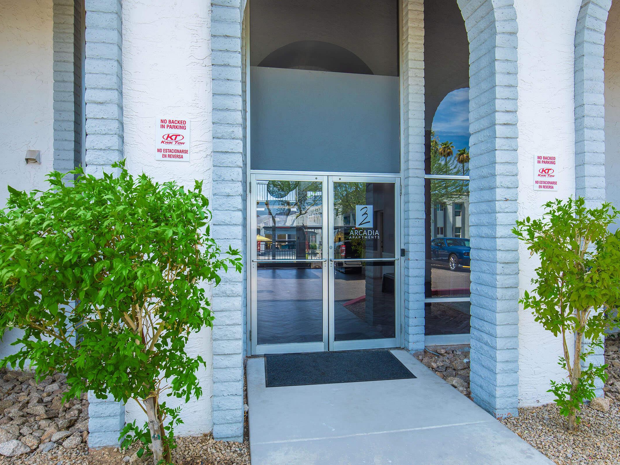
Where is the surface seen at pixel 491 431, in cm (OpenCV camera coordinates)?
(150, 164, 327)

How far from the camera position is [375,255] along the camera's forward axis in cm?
558

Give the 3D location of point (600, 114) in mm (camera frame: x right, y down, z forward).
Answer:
(2756, -1115, 3734)

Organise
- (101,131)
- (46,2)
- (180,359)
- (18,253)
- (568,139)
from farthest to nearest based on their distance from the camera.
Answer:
(46,2), (568,139), (101,131), (180,359), (18,253)

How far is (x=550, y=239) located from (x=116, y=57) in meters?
3.69

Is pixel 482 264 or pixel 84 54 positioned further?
pixel 84 54

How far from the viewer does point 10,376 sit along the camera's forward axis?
15.0ft

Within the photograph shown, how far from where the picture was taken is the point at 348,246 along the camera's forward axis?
5505 mm

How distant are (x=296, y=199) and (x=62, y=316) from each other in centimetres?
348

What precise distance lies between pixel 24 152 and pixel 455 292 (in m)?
5.85

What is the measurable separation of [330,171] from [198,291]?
10.8ft

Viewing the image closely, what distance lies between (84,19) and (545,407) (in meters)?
6.79

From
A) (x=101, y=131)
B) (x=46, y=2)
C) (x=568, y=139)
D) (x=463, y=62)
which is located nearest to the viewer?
(x=101, y=131)

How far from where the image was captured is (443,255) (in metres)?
5.72

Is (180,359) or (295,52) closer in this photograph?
(180,359)

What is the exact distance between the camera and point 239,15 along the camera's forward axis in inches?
131

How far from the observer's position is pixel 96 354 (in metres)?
2.21

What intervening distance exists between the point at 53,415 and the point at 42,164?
2853mm

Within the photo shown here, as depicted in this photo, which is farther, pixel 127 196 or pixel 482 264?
pixel 482 264

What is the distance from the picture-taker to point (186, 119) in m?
3.32

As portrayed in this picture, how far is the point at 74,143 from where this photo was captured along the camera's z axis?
16.2ft

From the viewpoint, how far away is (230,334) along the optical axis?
331cm

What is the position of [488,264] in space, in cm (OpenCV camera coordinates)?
(165, 30, 367)
